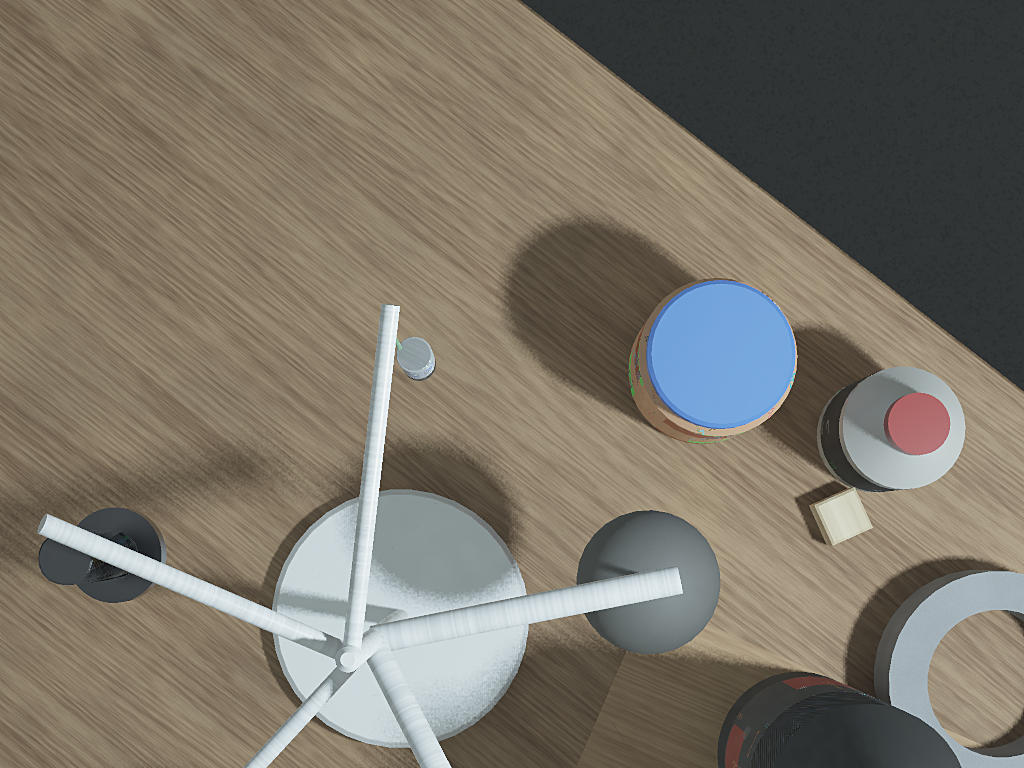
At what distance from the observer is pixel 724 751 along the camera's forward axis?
1.175 m

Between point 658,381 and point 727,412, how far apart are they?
37mm

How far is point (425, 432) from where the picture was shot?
1.222 metres

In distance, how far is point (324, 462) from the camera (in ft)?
4.006

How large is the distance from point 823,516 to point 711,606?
7.17 inches

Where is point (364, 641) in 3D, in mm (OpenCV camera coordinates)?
(-56, 98, 860)

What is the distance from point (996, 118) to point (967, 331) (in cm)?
18.3

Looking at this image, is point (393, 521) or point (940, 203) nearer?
point (393, 521)

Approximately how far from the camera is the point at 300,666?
1200 millimetres

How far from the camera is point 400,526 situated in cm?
120.5

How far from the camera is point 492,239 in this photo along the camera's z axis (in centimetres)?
122.9

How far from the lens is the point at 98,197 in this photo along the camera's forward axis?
1.230 meters

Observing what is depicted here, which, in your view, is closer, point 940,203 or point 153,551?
point 153,551

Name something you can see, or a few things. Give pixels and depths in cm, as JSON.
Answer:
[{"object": "bolt", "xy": [91, 568], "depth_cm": 80.3}, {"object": "cube", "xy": [840, 516], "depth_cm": 119.6}]

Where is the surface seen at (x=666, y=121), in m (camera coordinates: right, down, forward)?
(0.084, -0.143, 1.234)

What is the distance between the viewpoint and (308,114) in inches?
48.56

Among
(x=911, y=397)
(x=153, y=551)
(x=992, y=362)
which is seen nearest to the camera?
(x=153, y=551)

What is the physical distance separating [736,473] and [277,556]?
0.252 m
